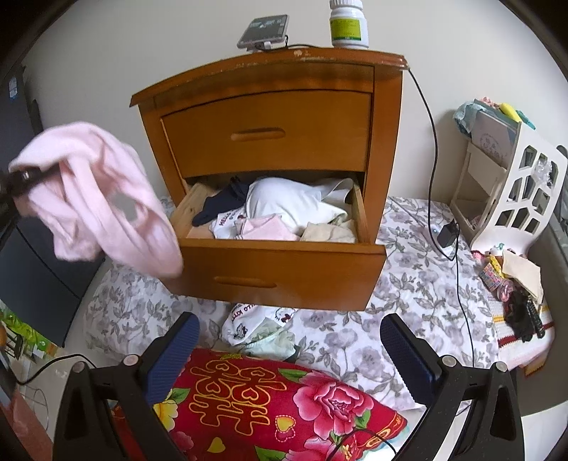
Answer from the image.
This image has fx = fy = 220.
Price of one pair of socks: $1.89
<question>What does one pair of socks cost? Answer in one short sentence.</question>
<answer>One pair of socks costs $1.89.</answer>
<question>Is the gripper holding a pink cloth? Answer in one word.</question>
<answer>Yes</answer>
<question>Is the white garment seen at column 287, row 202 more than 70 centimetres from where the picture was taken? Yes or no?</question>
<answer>no</answer>
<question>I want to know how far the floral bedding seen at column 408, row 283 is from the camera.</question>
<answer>49.5 centimetres</answer>
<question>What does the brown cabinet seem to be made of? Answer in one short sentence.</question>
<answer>The brown cabinet seems to be made of wood.</answer>
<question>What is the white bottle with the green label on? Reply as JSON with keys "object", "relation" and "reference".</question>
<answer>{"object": "white bottle with green label", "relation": "on", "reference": "brown cabinet"}</answer>
